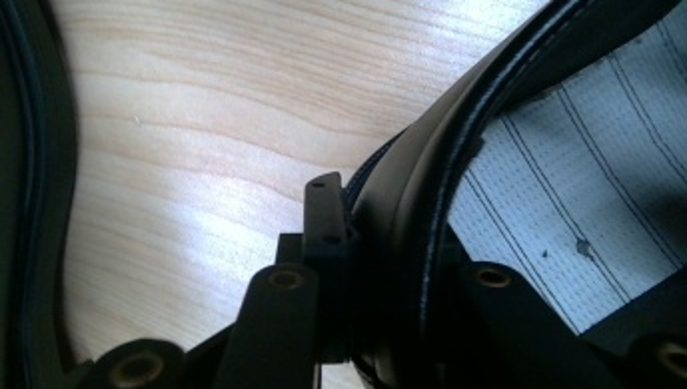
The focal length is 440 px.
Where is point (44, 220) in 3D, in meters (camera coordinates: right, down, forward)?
(-0.112, 0.010, 0.158)

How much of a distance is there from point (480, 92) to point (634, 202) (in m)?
0.081

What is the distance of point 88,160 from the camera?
164 millimetres

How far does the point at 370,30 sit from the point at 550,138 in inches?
2.65

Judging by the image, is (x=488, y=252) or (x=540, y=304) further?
(x=488, y=252)

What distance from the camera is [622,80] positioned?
11.3 centimetres

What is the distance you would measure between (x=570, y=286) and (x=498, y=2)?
0.091m

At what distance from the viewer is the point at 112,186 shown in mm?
164

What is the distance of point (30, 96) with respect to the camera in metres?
0.145

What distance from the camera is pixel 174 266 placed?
0.537 feet

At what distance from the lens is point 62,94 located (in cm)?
15.8

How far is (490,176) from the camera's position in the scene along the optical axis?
12.8 centimetres

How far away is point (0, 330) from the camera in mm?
156

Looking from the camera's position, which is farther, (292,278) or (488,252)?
(488,252)

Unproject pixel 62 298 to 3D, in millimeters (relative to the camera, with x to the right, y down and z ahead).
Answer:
(-113, 42, 171)

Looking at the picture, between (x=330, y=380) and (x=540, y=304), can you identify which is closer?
(x=540, y=304)

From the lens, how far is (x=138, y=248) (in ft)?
0.541

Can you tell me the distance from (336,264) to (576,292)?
84 millimetres

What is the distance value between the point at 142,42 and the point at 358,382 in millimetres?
147

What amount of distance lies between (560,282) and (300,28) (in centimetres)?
11.5

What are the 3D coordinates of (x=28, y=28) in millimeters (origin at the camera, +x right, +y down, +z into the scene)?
(-108, -57, 142)
